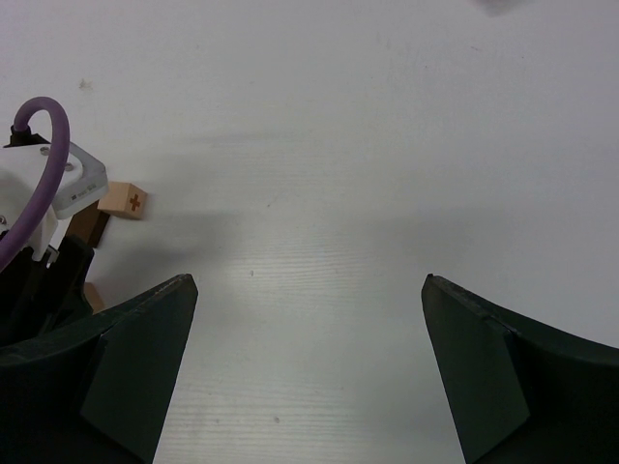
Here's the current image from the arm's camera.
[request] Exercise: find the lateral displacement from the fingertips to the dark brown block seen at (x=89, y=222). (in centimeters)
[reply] left: 21.9 centimeters
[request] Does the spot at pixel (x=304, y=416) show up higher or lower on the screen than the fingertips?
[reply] lower
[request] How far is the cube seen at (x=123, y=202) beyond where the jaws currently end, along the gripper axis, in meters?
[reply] 0.176 meters
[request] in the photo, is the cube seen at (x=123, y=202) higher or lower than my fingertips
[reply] higher
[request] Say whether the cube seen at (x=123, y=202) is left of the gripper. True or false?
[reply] true
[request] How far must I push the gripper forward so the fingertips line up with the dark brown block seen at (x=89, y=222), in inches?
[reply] 6.8 inches
